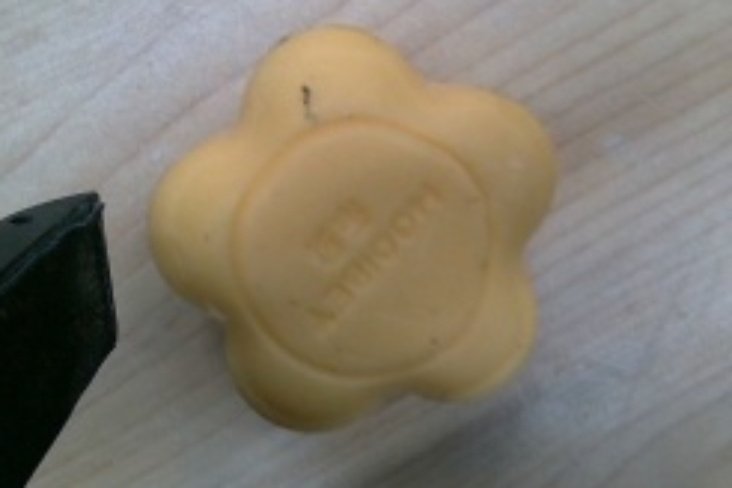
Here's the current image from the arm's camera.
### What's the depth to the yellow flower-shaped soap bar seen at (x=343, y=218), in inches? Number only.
3.6

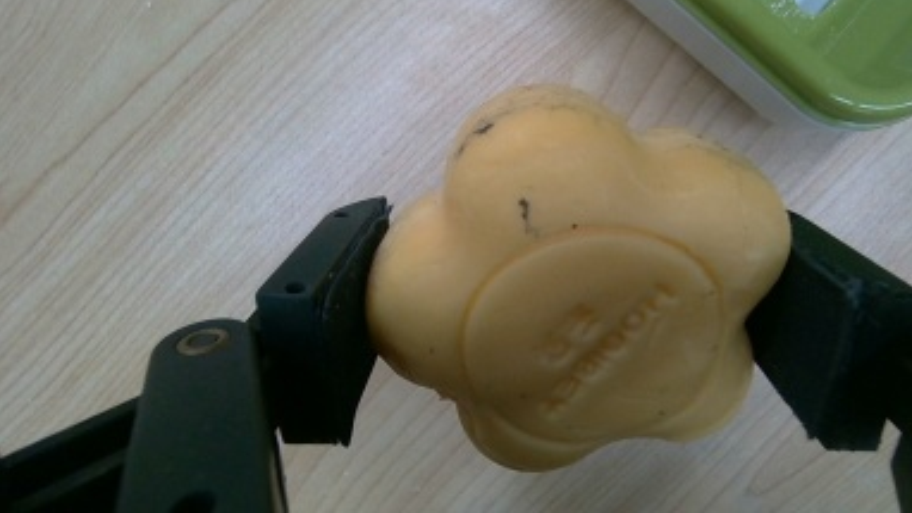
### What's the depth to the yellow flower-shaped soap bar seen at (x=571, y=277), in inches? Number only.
2.6

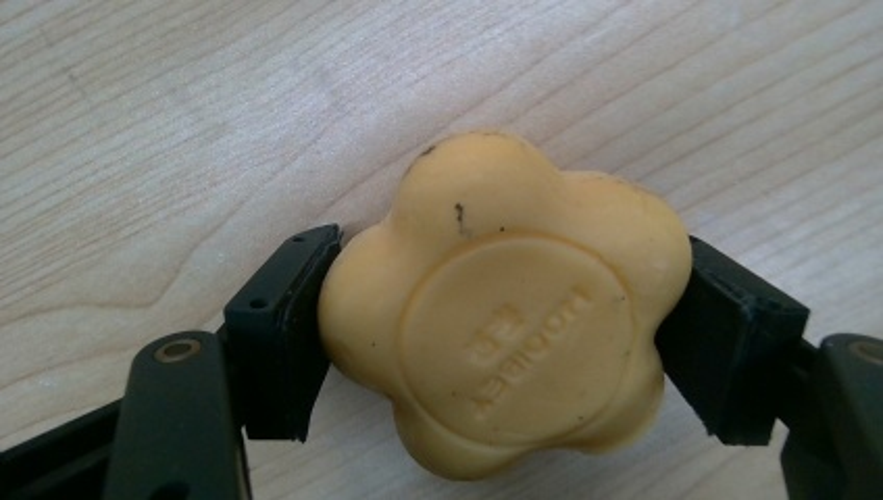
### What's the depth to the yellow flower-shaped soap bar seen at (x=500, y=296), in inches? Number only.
2.6

